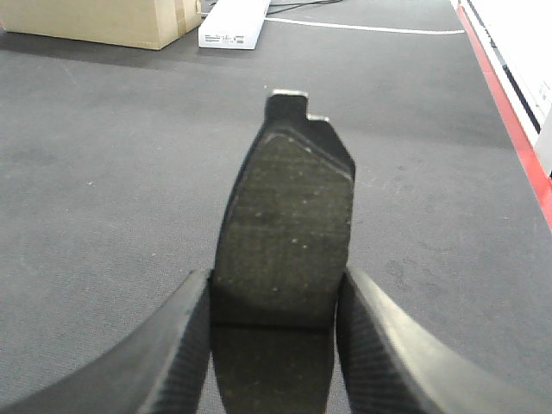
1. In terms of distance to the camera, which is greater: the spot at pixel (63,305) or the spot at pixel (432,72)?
spot at pixel (432,72)
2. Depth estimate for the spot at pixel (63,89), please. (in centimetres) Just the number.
84.0
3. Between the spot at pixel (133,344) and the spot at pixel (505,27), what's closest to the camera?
spot at pixel (133,344)
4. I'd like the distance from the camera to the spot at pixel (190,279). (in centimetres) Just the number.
11.5
